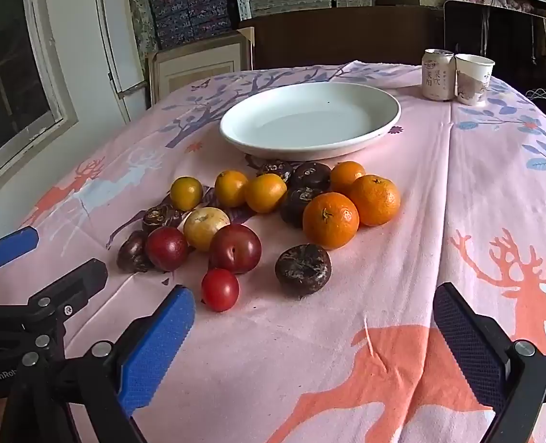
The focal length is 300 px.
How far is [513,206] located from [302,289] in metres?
0.22

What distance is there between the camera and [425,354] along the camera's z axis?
0.498 ft

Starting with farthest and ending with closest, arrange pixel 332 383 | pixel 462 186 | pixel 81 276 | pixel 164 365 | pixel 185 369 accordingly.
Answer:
pixel 462 186 > pixel 185 369 > pixel 332 383 > pixel 81 276 > pixel 164 365

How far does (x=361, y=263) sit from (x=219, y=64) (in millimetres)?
1368

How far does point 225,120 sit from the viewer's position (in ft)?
1.35

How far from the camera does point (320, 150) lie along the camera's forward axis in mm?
302

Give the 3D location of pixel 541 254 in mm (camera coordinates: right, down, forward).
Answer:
(223, 33, 172)

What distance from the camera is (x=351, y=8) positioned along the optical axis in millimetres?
982

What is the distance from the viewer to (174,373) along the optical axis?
0.583ft

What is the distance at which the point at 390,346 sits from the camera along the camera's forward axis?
0.16 metres

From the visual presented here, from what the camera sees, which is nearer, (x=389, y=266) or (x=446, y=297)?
(x=446, y=297)

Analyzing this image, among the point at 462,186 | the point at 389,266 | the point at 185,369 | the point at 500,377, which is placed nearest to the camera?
the point at 500,377

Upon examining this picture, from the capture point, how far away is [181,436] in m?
0.14

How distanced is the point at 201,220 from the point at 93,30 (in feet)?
4.96

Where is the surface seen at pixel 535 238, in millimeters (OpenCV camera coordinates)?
(228, 20, 186)

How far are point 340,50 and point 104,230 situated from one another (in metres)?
1.19

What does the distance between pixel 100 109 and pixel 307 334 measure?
1.56 m

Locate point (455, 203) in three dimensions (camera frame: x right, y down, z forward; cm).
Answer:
(17.3, -1.6, 24.4)

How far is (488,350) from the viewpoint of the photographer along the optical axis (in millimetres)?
61

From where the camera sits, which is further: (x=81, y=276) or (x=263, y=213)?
(x=263, y=213)

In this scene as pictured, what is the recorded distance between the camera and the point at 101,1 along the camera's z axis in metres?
1.01

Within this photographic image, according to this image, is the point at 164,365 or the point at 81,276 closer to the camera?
the point at 164,365

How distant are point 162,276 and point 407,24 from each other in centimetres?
126.4
